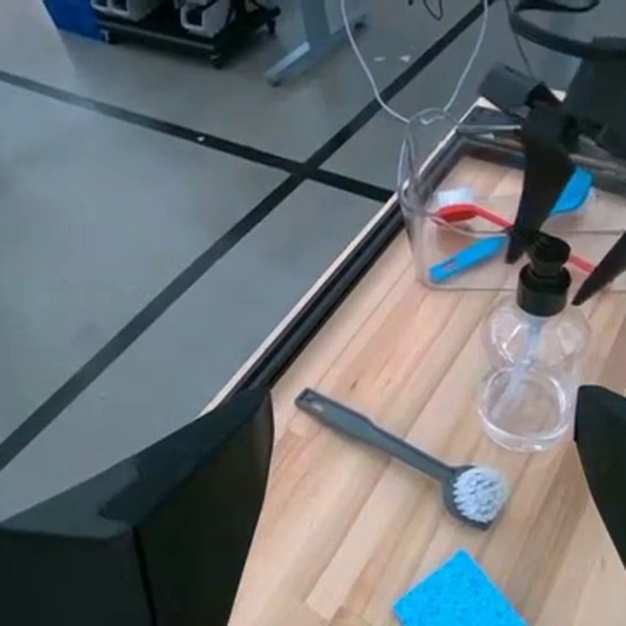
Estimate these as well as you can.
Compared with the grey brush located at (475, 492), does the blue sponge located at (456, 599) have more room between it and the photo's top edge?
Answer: yes
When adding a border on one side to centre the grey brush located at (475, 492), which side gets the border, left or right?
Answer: right
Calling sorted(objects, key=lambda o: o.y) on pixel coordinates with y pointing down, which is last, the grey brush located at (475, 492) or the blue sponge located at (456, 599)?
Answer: the blue sponge
